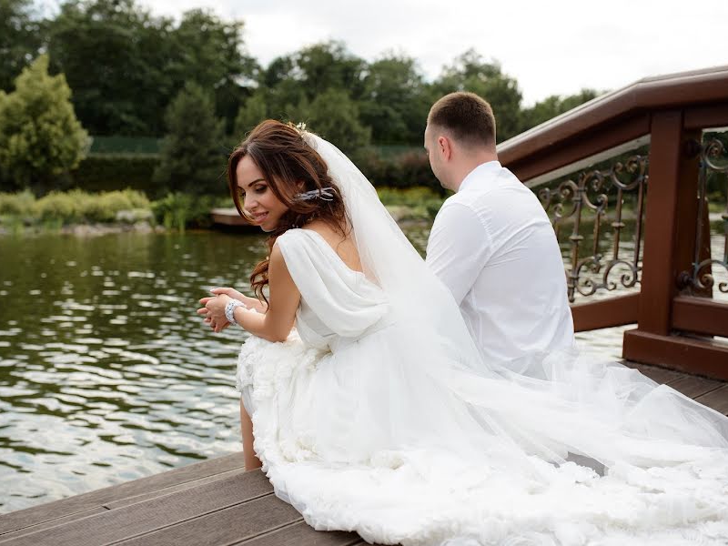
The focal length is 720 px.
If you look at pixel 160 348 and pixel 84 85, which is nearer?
pixel 160 348

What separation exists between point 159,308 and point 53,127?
19.6m

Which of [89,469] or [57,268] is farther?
[57,268]

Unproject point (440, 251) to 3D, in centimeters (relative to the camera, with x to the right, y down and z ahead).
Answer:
(30, -8, 280)

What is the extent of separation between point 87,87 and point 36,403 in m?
41.6

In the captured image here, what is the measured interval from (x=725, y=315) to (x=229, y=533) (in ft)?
8.66

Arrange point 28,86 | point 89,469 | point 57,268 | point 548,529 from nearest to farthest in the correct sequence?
point 548,529
point 89,469
point 57,268
point 28,86

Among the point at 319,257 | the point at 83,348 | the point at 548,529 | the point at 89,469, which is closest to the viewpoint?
the point at 548,529

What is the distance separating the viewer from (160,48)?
149 ft

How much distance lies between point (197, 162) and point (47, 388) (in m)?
22.7

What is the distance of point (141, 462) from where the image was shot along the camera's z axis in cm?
488

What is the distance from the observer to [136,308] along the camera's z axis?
9805mm

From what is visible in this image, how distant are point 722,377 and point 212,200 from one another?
2478cm

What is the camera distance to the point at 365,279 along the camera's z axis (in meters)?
2.64

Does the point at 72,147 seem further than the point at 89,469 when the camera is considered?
Yes

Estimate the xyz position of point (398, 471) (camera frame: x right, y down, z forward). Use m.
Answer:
(0.10, 0.61, 2.21)

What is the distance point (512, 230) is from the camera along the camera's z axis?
2774 millimetres

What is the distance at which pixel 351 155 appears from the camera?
100ft

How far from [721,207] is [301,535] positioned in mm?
2944

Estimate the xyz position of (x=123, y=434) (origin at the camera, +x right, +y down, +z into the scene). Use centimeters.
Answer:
(-180, 121, 536)

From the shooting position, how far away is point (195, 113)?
28009 mm

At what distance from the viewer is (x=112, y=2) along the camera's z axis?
4495cm

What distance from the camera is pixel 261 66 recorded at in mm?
49566
